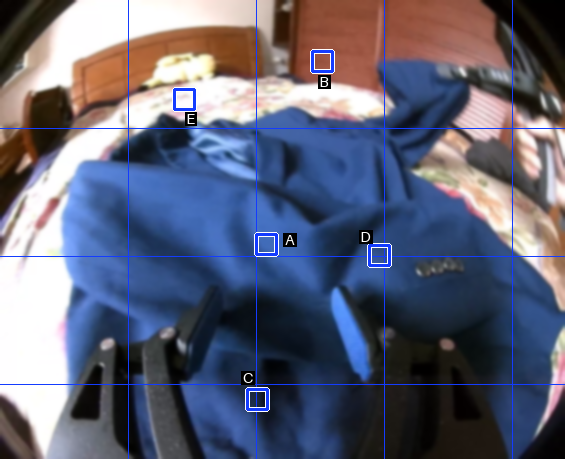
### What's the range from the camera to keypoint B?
98.8 cm

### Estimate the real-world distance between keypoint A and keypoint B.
140.2 cm

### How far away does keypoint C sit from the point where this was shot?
9.0 cm

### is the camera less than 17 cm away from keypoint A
yep

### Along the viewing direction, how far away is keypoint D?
13.7 cm

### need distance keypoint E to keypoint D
102.5 cm

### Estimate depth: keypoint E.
77.8 cm

